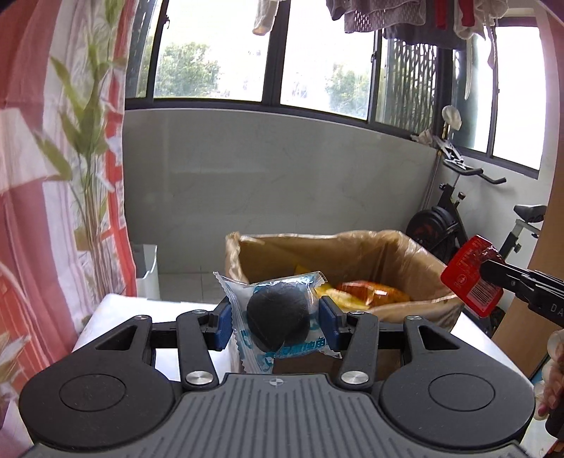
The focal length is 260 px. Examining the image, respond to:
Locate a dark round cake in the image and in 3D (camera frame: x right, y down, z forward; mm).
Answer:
(279,319), at (1, 40, 126)

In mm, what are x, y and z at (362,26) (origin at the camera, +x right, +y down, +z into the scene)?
(451, -1114, 1000)

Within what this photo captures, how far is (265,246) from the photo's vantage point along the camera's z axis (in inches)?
15.57

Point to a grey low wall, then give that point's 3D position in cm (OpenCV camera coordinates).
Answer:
(282, 168), at (3.5, -40.6, 151.5)

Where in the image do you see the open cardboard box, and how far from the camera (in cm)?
[416, 246], 39.3 cm

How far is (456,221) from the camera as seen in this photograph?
141.4 cm

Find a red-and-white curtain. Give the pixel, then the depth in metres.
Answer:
(53, 175), 0.341 metres

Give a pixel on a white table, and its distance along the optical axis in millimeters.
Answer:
[116, 310], 492 millimeters

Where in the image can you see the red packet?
(471, 278)

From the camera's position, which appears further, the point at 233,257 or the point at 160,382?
the point at 233,257

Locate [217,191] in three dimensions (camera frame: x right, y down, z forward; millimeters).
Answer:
(-336, -266, 1455)

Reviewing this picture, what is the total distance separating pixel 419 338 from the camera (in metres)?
0.076

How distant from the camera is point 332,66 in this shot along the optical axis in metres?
1.461

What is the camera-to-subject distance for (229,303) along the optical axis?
0.415ft

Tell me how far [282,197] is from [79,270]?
125.9 cm

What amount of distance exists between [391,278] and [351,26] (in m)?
1.354

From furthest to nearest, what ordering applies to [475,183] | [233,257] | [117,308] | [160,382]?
1. [475,183]
2. [117,308]
3. [233,257]
4. [160,382]

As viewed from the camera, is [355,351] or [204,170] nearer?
[355,351]

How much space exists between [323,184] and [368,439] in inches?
65.19

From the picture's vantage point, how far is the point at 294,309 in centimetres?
12.8

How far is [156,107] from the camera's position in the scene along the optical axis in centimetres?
125.1

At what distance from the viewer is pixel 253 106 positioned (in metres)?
1.425

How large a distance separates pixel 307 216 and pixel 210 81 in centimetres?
104.3
